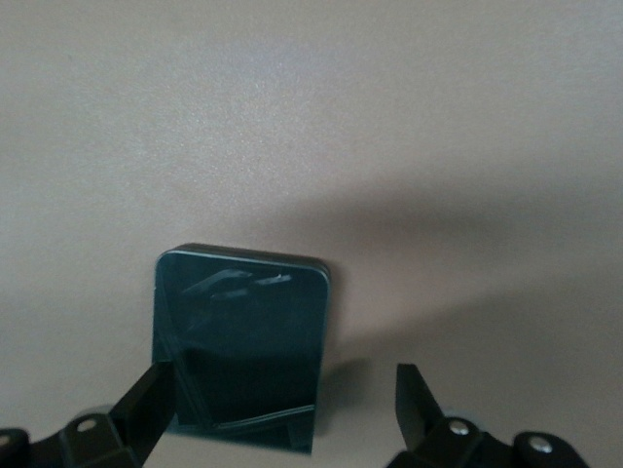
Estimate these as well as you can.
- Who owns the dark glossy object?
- Can't tell from the photo
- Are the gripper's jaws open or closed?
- Open
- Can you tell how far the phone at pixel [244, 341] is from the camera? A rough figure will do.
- 16 centimeters
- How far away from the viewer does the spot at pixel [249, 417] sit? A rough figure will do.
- 16 centimeters
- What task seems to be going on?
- Possibly picking up or placing a dark, glossy object
